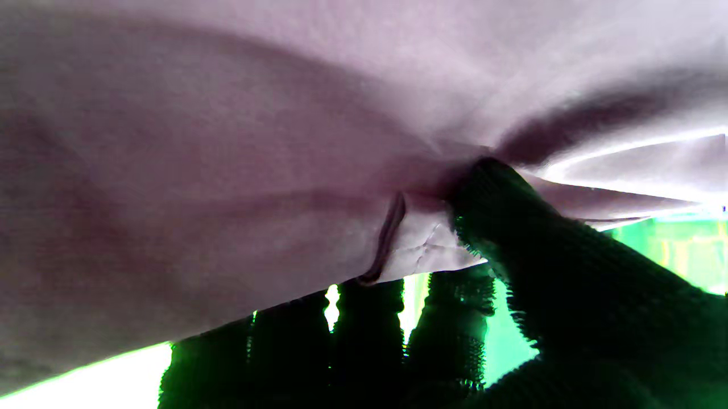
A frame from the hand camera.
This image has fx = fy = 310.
Depth reading at pixel (661,229)? Use cm. Format: JSON
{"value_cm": 130}

I'm wondering how far pixel (646,236) is from pixel (661,229). Use cm. Format: JSON
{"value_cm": 12}

What's the camera's distance to pixel (698,260)? Use cm. Format: JSON
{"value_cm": 137}

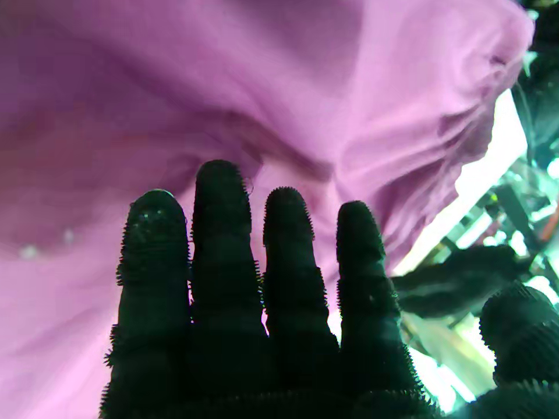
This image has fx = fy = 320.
Depth reading at pixel (534,254)? Use cm. Format: JSON
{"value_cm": 26}

I'm wondering how far pixel (453,370) is from pixel (534,254). Use cm. Format: JSON
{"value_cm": 133}

What's the camera's distance to pixel (455,298)? Use cm. Format: JSON
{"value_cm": 28}

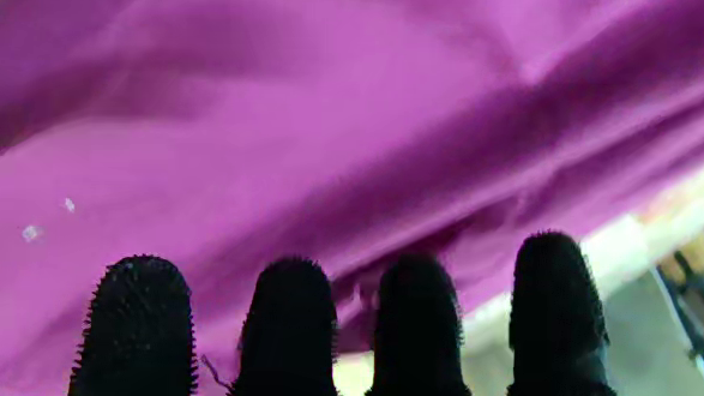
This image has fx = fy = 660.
Depth reading at the shorts seen at (268,91)? Use cm. Format: JSON
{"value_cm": 16}

I'm wondering how far pixel (612,307) is from pixel (549,120). Use cm. Format: JSON
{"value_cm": 77}

What's the camera's distance to pixel (612,307)? Use cm. Format: JSON
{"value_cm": 91}

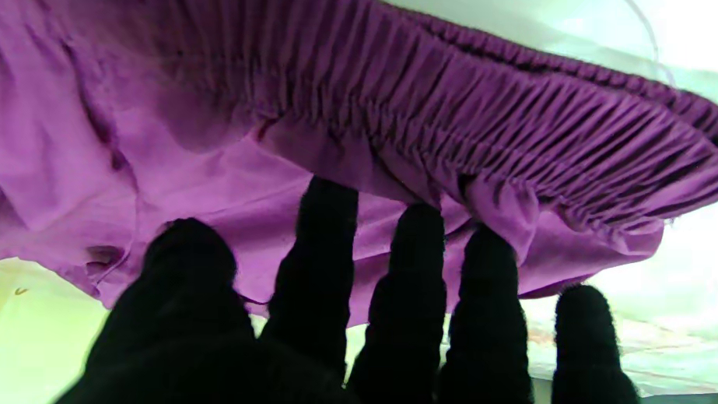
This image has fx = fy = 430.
Depth reading at the shorts seen at (414,99)? Use cm. Format: JSON
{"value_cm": 9}

I'm wondering how far pixel (186,25) is from pixel (57,347). Use cm. Format: JSON
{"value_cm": 76}

What's the camera's distance to pixel (57,347)? Use cm. Format: JSON
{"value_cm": 66}

